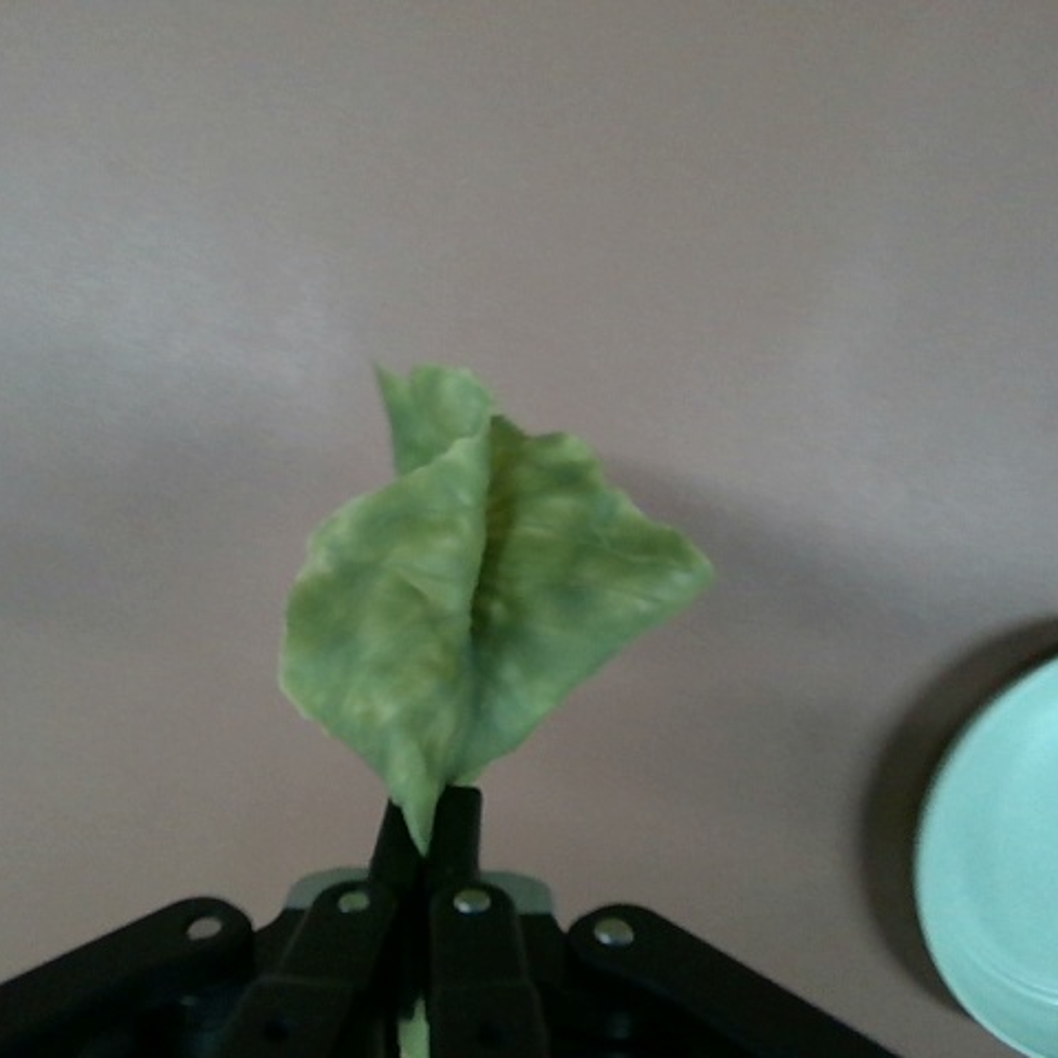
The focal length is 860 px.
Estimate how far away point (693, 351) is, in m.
0.350
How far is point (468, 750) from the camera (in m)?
0.176
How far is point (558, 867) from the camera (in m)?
0.378
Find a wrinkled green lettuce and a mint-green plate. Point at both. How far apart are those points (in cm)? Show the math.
Wrinkled green lettuce: at (463, 594), depth ≈ 17.7 cm
Mint-green plate: at (1050, 843), depth ≈ 37.2 cm
Gap in the image plane ≈ 28.1 cm
Depth gap = 37.2 - 17.7 = 19.5 cm
Total distance = √(gap in the image plane² + depth gap²) = √(28.1² + 19.5²) = 34.2 cm
